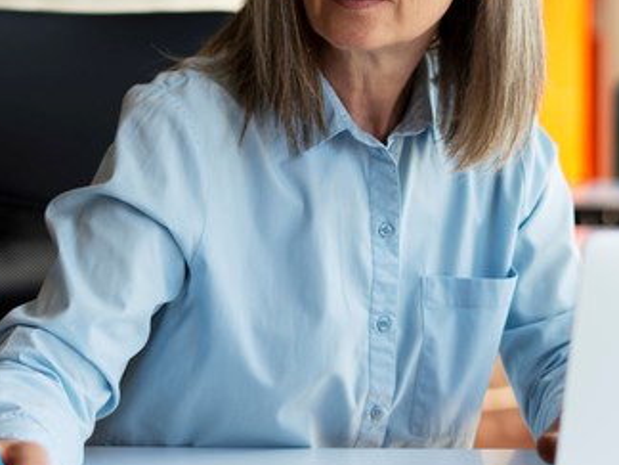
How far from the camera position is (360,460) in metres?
1.37

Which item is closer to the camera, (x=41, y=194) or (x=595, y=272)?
(x=595, y=272)

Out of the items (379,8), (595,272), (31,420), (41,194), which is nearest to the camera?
(595,272)

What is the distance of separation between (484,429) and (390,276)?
6.89 feet

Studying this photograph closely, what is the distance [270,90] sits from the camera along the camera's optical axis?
5.00 ft

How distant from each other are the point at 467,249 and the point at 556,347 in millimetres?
142

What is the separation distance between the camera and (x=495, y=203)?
5.27 ft

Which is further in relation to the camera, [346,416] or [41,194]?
[41,194]

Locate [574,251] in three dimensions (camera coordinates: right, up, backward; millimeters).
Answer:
(270, -19, -1638)

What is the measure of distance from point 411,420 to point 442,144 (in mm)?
272

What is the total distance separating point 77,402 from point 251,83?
15.1 inches

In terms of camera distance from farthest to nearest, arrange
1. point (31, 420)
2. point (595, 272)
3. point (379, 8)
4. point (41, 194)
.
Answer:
point (41, 194)
point (379, 8)
point (31, 420)
point (595, 272)

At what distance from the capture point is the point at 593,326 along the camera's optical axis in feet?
3.09

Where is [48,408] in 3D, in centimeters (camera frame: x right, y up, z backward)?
(-21, -14, -126)

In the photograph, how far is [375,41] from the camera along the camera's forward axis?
4.88ft

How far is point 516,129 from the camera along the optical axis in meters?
1.59

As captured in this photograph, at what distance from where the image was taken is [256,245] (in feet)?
4.92

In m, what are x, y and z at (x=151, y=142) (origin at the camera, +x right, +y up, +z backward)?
(-0.15, 0.08, -1.47)

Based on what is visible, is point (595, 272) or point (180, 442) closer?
point (595, 272)

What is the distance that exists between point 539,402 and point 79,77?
633mm

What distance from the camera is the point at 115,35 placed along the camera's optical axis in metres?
1.82

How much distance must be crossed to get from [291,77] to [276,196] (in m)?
0.12

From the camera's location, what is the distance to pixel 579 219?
4.33 m
